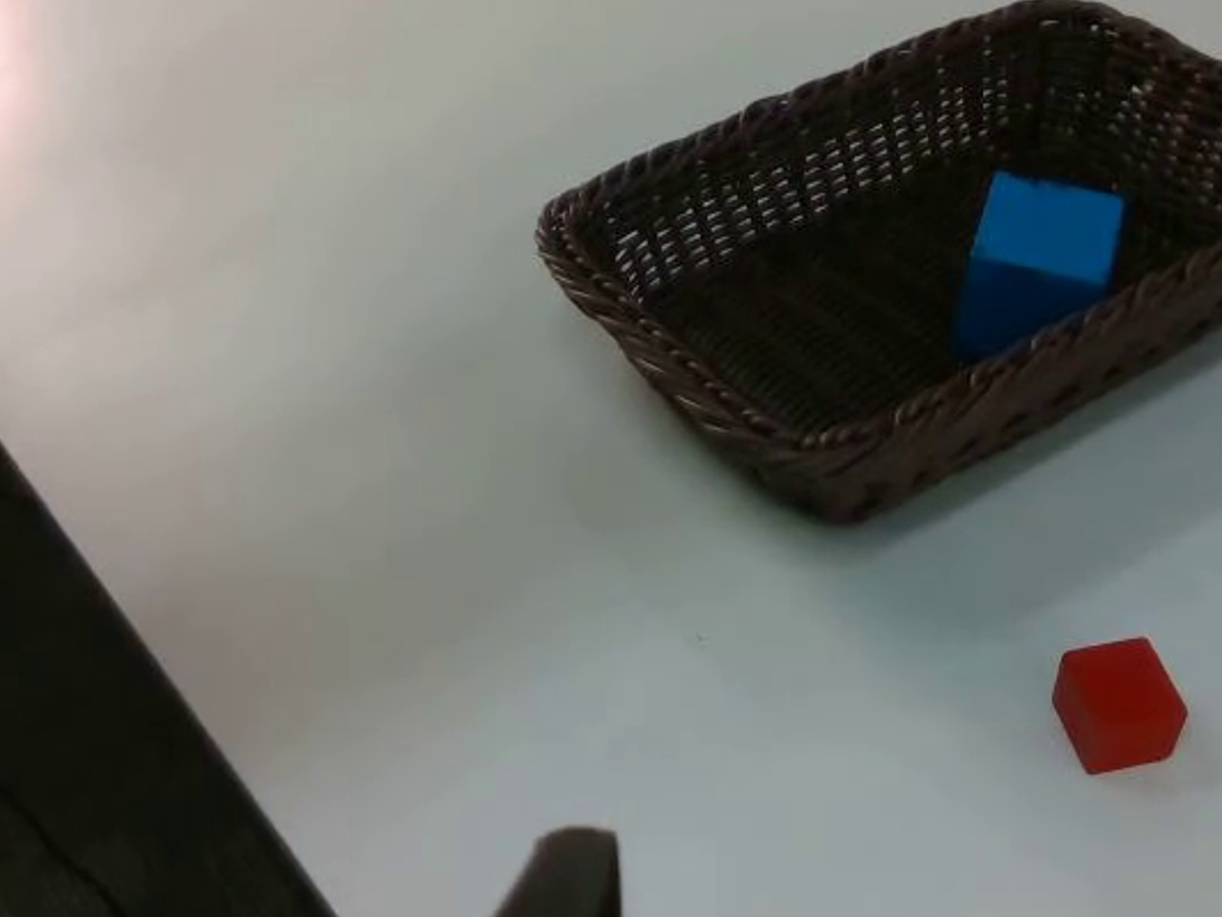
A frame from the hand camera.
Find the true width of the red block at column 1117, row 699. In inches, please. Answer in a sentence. That'd be about 1.4 inches.
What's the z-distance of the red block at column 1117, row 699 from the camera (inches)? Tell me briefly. Roughly 17.1 inches.
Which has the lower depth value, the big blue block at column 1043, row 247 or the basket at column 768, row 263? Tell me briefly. Should be the big blue block.
